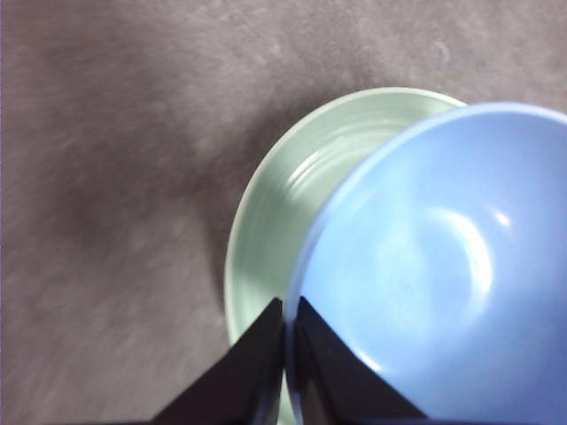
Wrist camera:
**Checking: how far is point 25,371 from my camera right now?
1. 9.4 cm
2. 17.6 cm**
2.

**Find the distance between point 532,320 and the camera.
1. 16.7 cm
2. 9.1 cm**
1.

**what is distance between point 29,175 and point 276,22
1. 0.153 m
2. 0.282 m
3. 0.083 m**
1.

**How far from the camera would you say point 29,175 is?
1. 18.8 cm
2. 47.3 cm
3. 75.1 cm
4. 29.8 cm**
1.

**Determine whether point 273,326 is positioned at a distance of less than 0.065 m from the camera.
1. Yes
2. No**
2.

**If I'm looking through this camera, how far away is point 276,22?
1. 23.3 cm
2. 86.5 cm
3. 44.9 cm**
1.

